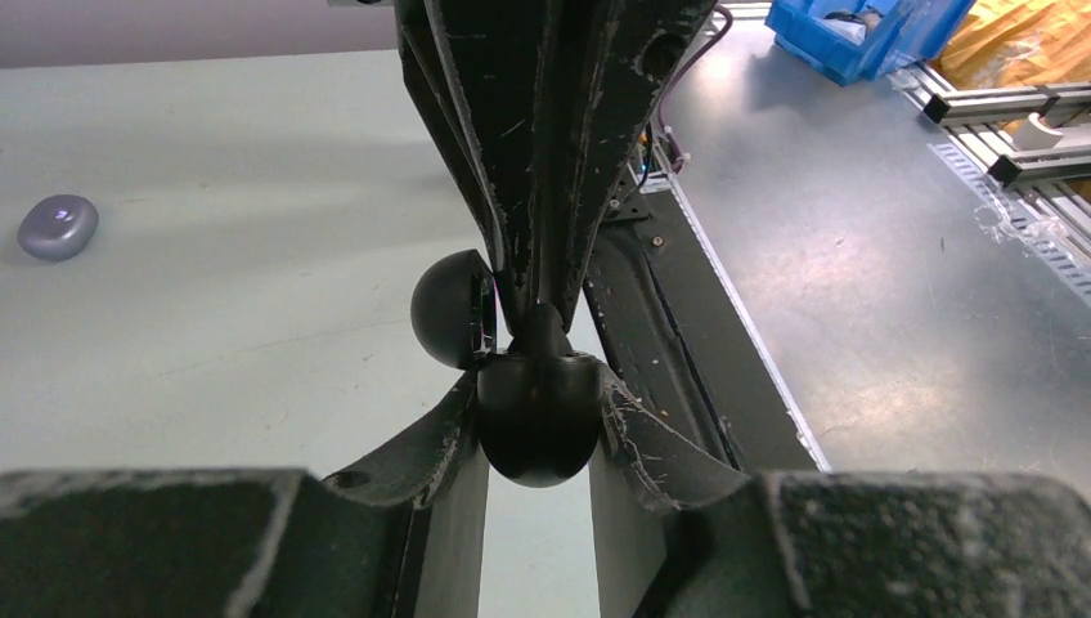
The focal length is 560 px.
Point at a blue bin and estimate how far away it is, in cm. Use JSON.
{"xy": [903, 41], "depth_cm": 70.3}
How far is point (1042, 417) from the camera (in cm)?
43.7
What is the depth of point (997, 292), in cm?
51.6
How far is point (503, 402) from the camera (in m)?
0.10
